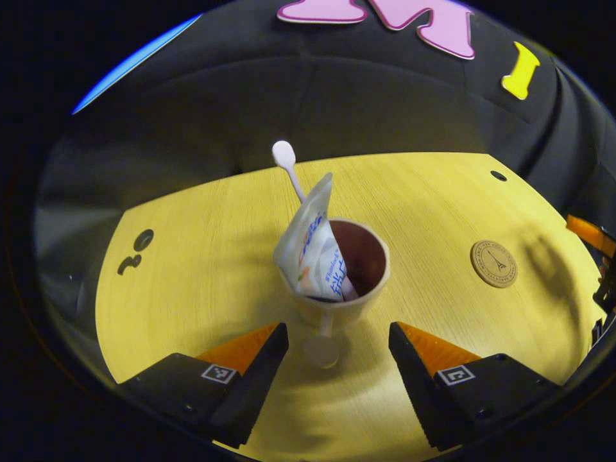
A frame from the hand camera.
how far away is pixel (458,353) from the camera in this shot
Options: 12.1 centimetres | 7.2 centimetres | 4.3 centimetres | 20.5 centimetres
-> 7.2 centimetres
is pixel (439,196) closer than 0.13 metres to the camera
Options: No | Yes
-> No
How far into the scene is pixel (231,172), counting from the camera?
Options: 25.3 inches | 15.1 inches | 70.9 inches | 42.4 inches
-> 15.1 inches
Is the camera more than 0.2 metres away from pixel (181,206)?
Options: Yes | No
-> Yes
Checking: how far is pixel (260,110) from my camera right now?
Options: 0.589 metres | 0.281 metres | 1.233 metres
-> 0.281 metres
